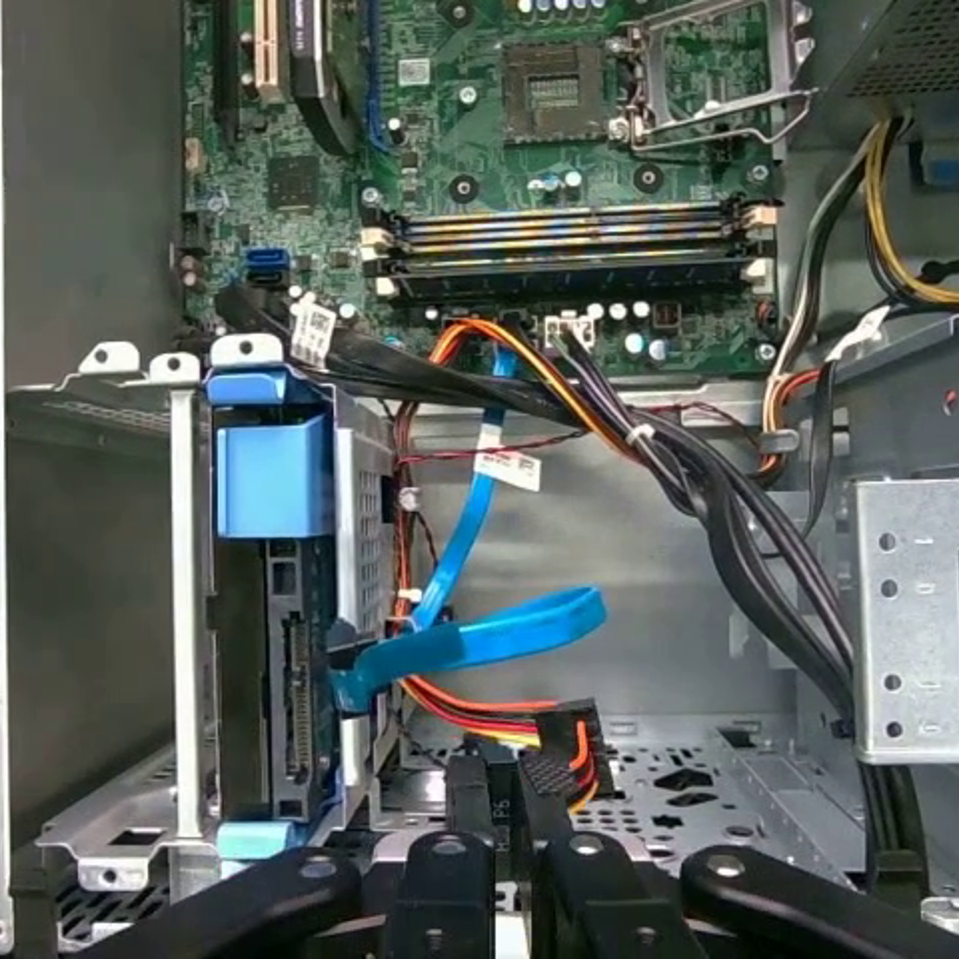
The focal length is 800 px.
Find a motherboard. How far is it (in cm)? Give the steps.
Pixel: (420, 164)
Edges: (186, 188), (772, 188)
Apparent span = 772 - 186 = 586 px
Real span: about 24.1 cm
Distance from the camera = focal length * real span / apparent span = 800 * 24.1 / 586 = 32.9 cm
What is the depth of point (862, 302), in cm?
31.9
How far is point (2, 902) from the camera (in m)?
0.178
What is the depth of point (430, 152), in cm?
32.8
